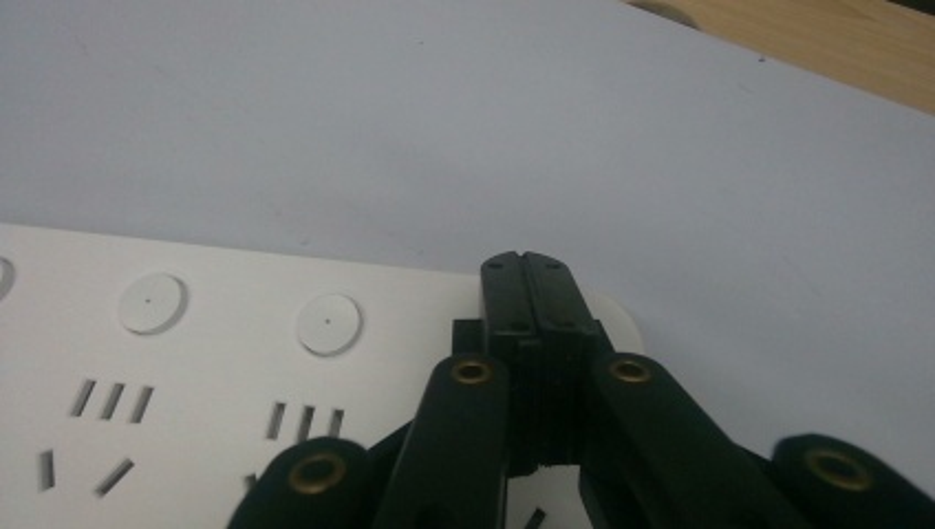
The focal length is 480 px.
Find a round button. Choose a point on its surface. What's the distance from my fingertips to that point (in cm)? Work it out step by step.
Where the fingertips would meet: pixel (504, 301), depth ≈ 11.2 cm
Round button: pixel (329, 316), depth ≈ 10.8 cm
Forward = object depth - fingertip depth = 10.8 - 11.2 = -0.4 cm
Right of the fingertips ≈ -4.0 cm
Down from the fingertips ≈ 0.3 cm
Straight-line distance = sqrt(forward^2 + right^2 + down^2) = sqrt((-0.4)^2 + (-4.0)^2 + 0.3^2) = 4.0 cm
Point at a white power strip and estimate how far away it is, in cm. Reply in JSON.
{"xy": [197, 355], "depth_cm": 10.5}
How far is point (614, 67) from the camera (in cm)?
18.7
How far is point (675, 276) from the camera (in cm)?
15.1
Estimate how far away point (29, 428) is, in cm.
9.7
